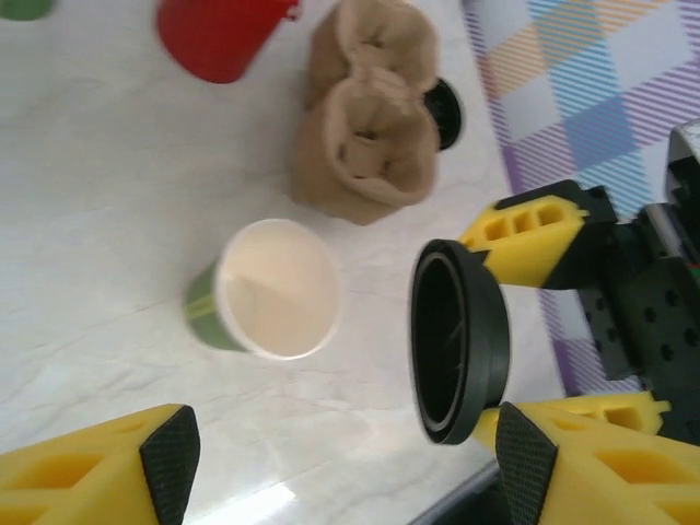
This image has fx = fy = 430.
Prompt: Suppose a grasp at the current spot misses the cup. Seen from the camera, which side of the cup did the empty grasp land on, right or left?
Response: right

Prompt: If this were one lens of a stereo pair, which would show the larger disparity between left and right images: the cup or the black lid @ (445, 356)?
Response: the black lid

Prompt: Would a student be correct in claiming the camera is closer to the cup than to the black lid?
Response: no

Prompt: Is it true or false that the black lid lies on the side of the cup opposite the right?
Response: false

